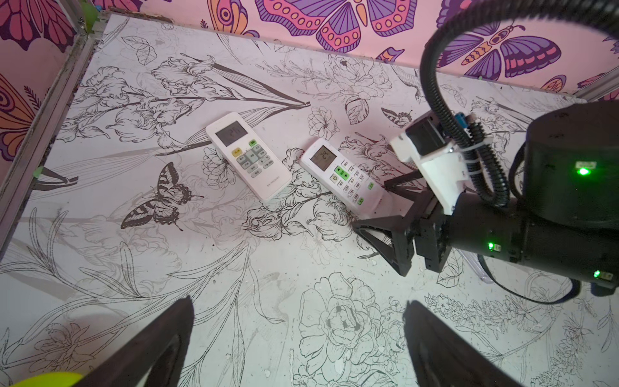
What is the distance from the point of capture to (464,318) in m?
0.29

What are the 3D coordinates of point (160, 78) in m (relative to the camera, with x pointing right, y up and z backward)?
(-0.212, 0.161, -0.338)

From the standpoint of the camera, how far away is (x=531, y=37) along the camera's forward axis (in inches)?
18.53

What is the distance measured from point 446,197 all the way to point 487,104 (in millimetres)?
437

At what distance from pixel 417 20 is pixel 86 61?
57.8cm

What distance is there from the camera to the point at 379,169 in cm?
35.9

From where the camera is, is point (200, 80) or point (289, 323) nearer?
point (289, 323)

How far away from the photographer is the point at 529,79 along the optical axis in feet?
1.85

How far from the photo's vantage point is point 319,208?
31.1 cm

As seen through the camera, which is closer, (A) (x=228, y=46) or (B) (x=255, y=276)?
(B) (x=255, y=276)

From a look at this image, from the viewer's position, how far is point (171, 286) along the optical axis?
0.787 ft

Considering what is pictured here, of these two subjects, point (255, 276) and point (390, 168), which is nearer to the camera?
point (255, 276)

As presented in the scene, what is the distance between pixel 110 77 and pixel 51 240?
22.4 cm

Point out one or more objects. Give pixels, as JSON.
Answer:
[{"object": "white cable tie", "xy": [476, 173]}, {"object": "ribbed black cable", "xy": [430, 70]}]

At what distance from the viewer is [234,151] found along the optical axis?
296mm

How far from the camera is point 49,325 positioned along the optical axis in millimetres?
208

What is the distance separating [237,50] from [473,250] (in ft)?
1.46

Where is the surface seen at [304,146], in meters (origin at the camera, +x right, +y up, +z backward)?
(0.011, 0.063, -0.345)
